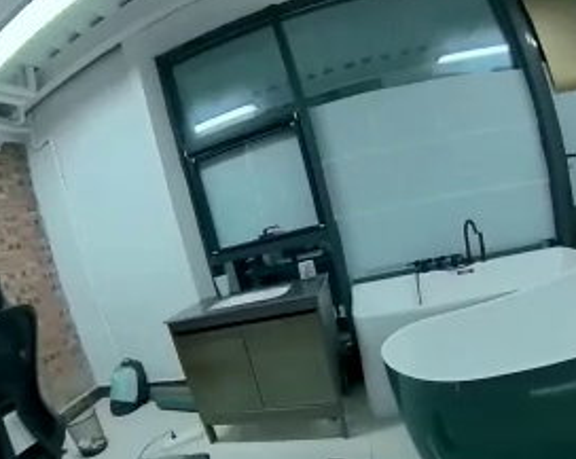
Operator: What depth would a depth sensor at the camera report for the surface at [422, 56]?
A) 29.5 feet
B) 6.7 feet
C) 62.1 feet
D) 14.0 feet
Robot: B
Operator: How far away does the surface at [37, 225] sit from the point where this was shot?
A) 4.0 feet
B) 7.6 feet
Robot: B
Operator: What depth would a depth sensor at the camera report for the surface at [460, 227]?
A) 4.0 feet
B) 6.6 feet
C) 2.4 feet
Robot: B
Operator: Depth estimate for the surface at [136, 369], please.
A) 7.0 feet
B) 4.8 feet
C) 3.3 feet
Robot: A
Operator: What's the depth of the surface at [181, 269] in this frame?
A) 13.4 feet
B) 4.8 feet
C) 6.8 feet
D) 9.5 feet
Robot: C
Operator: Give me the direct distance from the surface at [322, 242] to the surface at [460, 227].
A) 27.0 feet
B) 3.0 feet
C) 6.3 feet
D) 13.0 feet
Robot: B
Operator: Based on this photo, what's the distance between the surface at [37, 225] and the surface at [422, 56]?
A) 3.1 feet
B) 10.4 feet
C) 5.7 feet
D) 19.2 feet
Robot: B
